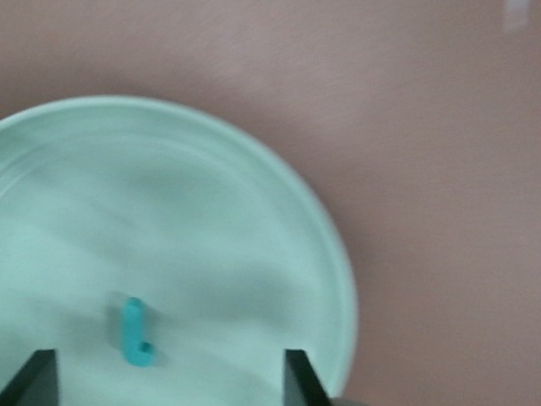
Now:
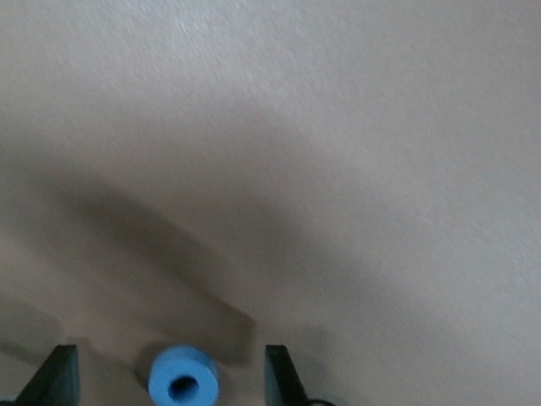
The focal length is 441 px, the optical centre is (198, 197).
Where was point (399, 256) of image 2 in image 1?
out of view
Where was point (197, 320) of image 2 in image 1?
out of view
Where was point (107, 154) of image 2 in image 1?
out of view
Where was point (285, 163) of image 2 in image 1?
out of view
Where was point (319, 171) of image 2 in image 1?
out of view
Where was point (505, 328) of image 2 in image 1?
out of view
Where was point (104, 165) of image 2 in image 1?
out of view
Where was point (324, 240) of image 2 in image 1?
out of view
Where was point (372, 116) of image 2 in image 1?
out of view
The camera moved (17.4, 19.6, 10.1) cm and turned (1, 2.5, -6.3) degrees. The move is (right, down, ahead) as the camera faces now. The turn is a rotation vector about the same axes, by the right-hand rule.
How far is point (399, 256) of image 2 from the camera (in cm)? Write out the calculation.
Same point in image 1: out of view, so can't triangulate
Depth ≈ 15.4 cm
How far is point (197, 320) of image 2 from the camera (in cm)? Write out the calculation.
Same point in image 1: out of view, so can't triangulate
Depth ≈ 15.9 cm
